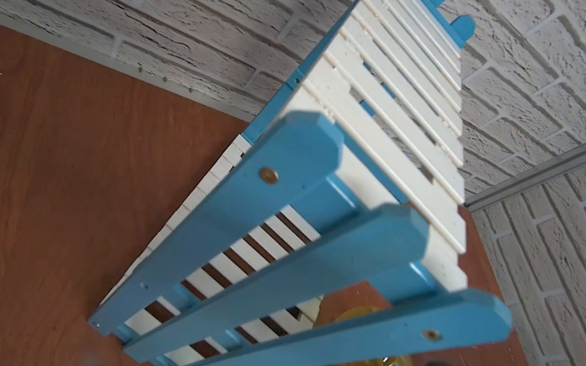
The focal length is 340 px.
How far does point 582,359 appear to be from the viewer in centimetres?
72.3

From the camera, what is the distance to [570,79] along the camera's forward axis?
60.2 cm

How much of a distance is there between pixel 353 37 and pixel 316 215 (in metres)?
0.111

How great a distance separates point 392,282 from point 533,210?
892 mm

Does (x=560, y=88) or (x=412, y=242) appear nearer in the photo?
(x=412, y=242)

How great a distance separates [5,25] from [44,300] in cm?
29.9

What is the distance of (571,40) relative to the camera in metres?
0.529

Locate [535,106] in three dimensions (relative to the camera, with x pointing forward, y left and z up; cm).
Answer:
(65.1, -43.7, 13.0)

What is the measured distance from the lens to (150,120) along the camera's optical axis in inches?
16.35

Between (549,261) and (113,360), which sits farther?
(549,261)

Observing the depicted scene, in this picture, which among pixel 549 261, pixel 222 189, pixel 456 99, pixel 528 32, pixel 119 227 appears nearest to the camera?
pixel 222 189

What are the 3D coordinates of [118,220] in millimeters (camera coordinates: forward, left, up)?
(339, 182, -37)

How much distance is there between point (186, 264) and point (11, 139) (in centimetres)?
27.0

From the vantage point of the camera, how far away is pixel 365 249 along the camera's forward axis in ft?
0.372

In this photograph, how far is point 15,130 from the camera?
0.313 metres

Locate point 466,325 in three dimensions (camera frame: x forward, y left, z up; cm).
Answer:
(11.7, -5.7, -4.4)

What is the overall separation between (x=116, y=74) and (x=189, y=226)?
351mm

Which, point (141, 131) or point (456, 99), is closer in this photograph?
point (456, 99)

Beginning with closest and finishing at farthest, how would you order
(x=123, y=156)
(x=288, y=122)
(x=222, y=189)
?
(x=288, y=122), (x=222, y=189), (x=123, y=156)

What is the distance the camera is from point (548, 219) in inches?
32.15

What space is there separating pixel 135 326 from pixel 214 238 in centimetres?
19.8

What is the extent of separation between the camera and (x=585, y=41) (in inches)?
21.08

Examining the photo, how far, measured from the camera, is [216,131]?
1.566 feet
